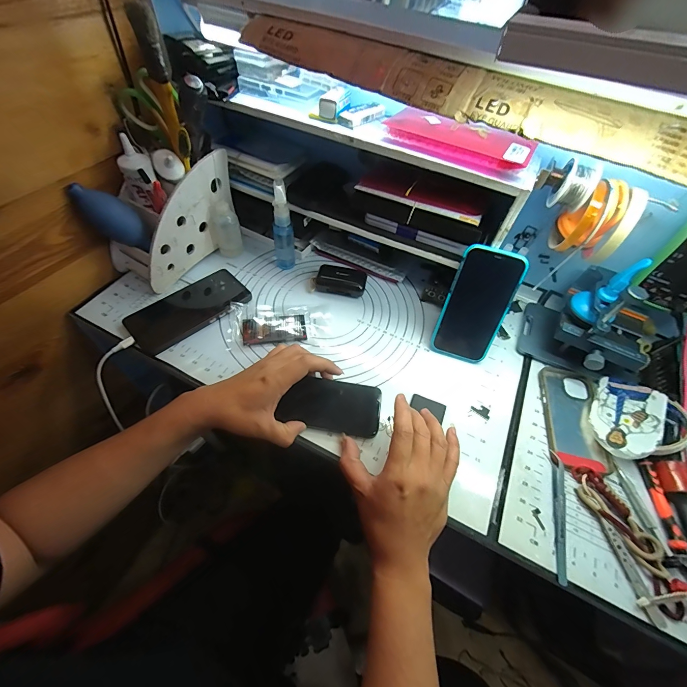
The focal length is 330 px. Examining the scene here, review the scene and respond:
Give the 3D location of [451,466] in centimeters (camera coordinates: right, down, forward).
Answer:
(11.4, 13.0, 34.6)

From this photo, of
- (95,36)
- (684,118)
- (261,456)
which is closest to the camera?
(684,118)

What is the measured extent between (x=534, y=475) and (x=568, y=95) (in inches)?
14.66

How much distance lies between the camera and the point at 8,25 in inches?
11.46

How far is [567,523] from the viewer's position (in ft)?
1.141

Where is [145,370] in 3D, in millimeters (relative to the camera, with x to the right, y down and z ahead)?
(-355, 49, 586)

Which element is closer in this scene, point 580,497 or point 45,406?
point 580,497

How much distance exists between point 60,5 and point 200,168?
0.173 meters

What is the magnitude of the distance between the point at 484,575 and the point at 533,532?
0.485 metres

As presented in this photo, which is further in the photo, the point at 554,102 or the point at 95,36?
the point at 95,36

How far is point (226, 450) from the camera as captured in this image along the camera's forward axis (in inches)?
34.35

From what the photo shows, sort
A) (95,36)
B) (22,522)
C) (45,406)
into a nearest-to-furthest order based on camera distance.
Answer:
(22,522) → (95,36) → (45,406)

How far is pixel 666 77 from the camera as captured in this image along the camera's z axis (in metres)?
0.206

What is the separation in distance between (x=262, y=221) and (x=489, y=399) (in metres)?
0.461

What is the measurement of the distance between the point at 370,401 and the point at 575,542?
0.837ft

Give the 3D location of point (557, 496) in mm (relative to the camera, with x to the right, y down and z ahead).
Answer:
(235, 168, 359)

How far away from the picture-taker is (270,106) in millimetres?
421

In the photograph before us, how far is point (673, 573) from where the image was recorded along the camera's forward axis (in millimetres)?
324

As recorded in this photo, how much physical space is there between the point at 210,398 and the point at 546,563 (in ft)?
1.250

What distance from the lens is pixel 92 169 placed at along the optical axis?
40.1 centimetres

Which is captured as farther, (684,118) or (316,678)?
(316,678)

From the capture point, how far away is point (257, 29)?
32.2 centimetres

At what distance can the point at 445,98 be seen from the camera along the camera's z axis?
283 millimetres
